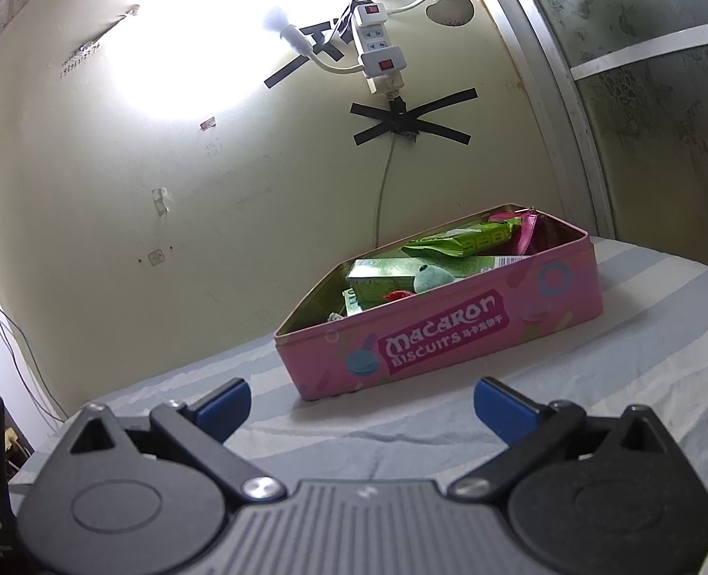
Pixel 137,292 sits 23.4 in from the camera.
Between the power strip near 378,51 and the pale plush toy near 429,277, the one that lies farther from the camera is the power strip.
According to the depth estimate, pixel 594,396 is 7.2 in from the camera.
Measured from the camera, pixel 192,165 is 21.5 in away.
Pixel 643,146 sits 14.4 in from the camera.
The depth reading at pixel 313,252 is 23.4 in.
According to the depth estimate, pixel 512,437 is 3.9 in from the camera.
